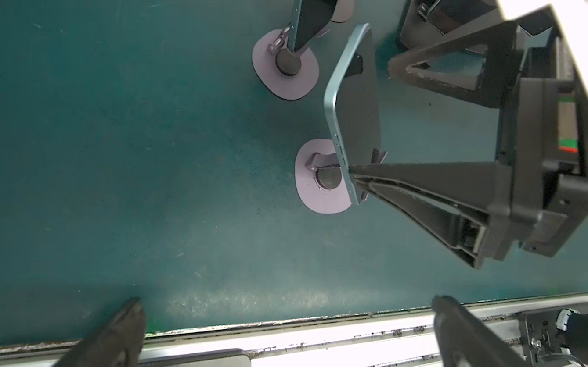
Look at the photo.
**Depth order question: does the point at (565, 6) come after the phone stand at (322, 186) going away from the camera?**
No.

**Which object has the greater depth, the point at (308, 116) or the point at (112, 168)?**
The point at (308, 116).

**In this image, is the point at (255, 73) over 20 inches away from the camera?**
No.

